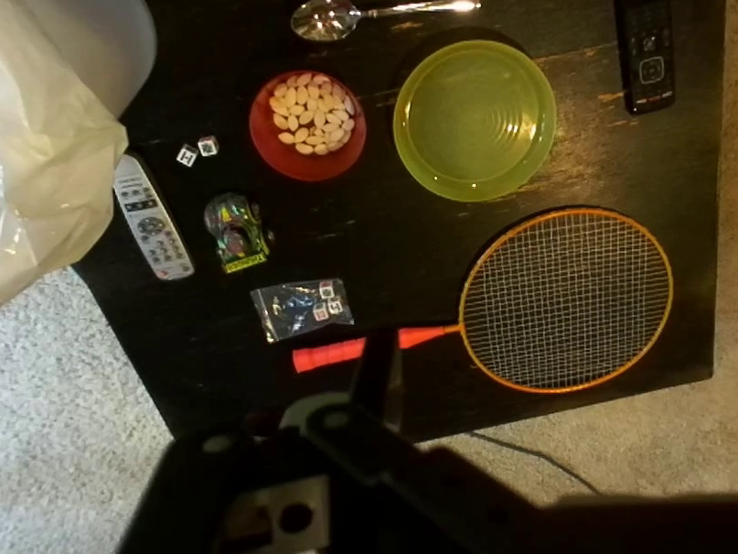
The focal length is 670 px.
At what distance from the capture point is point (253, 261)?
844 millimetres

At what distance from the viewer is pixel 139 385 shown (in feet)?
4.888

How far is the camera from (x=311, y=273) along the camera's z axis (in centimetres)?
86.7

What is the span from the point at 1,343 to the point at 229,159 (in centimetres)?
90.3

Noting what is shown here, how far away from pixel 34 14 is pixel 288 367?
0.569m

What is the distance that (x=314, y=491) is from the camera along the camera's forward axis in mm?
115

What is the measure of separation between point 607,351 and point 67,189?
0.731 metres

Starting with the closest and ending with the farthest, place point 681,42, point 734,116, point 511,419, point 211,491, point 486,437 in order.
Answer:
1. point 211,491
2. point 681,42
3. point 511,419
4. point 734,116
5. point 486,437

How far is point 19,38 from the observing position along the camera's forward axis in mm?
423

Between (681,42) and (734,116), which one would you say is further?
(734,116)

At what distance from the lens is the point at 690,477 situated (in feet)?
5.299

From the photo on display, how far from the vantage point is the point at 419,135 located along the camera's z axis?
2.530 ft

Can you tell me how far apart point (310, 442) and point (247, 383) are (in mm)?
867

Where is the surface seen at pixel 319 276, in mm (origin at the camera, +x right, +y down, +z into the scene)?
(-61, -1, 868)

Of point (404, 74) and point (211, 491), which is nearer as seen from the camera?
point (211, 491)

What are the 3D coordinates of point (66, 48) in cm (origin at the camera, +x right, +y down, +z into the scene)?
(-20.5, -15.7, 49.2)

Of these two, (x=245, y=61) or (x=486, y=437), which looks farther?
(x=486, y=437)

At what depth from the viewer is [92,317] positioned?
55.32 inches

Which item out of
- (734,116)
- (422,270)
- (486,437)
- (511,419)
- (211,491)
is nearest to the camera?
(211,491)

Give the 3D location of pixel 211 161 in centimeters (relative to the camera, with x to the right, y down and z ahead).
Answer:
(-17.5, -13.1, 79.0)

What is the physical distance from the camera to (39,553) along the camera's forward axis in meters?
1.763

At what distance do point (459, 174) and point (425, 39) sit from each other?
16.3 cm

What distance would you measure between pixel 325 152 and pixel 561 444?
107.2 cm
